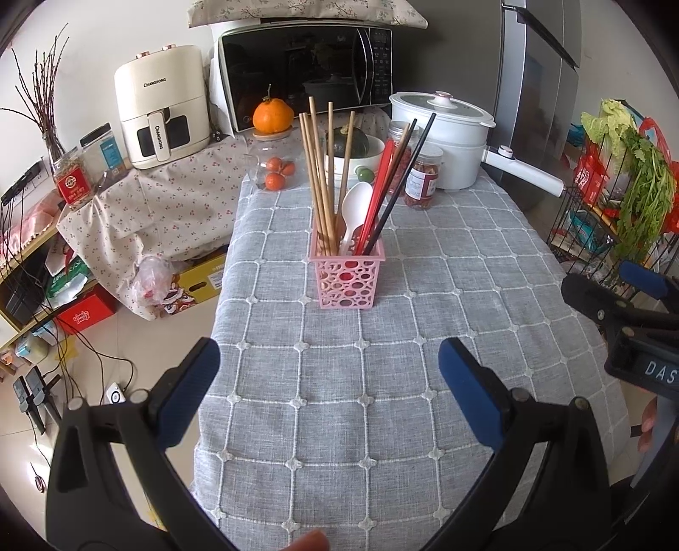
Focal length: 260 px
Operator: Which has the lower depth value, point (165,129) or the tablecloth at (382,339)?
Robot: The tablecloth at (382,339).
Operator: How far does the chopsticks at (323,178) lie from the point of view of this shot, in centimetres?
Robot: Approx. 26.3 cm.
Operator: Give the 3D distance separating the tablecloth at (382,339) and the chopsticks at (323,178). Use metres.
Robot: Approx. 0.196 m.
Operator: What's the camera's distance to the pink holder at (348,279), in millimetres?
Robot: Approx. 290 mm.
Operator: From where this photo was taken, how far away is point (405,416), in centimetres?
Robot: Approx. 23.1 cm.
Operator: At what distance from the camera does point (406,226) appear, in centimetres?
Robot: Approx. 43.6 cm.
